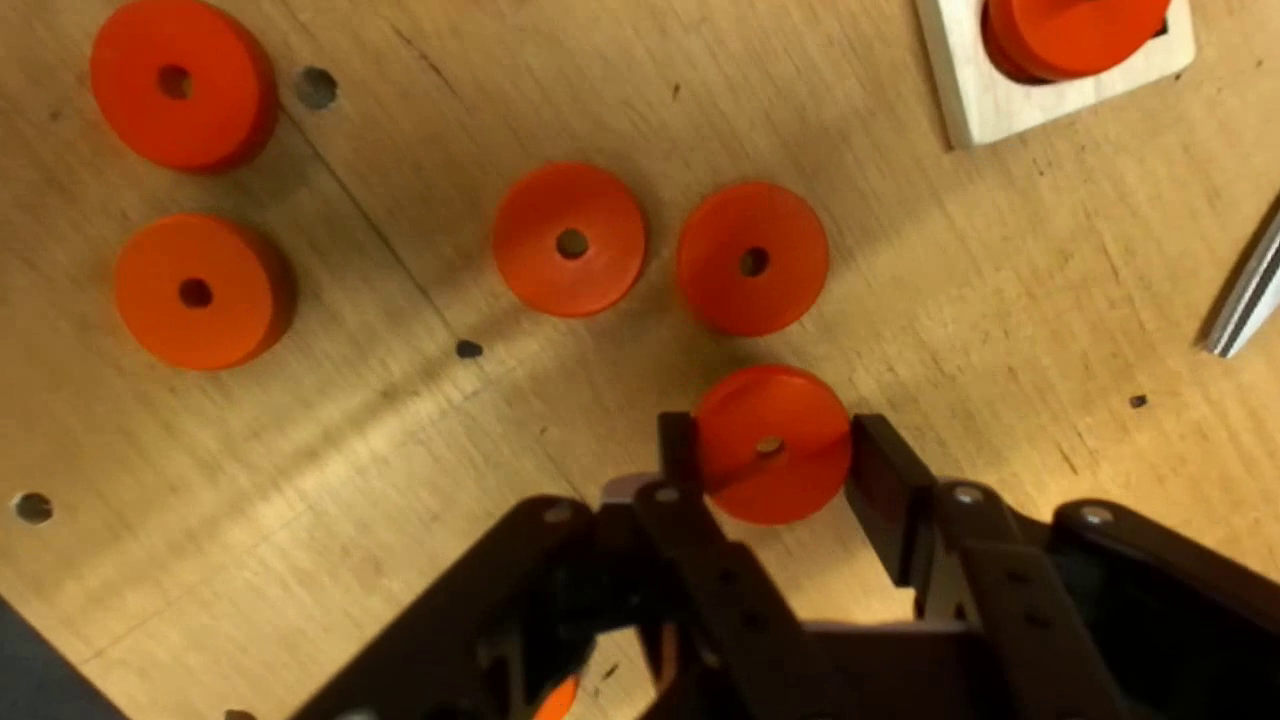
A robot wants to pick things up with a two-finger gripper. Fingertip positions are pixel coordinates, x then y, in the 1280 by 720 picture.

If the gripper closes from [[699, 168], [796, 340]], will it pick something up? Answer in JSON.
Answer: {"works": true}

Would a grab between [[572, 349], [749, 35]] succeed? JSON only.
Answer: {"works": false, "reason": "slips"}

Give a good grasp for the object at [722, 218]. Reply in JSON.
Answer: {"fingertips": [[688, 359], [808, 147]]}

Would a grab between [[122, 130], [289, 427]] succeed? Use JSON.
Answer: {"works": false, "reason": "blocked"}

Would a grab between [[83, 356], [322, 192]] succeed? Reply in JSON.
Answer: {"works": true}

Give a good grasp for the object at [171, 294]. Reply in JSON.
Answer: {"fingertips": [[73, 357], [351, 214]]}

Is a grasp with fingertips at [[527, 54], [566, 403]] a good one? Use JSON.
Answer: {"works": true}

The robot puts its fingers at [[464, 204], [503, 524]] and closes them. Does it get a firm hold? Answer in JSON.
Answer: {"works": false, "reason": "slips"}

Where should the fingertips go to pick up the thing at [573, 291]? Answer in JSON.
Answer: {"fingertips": [[558, 363], [587, 102]]}

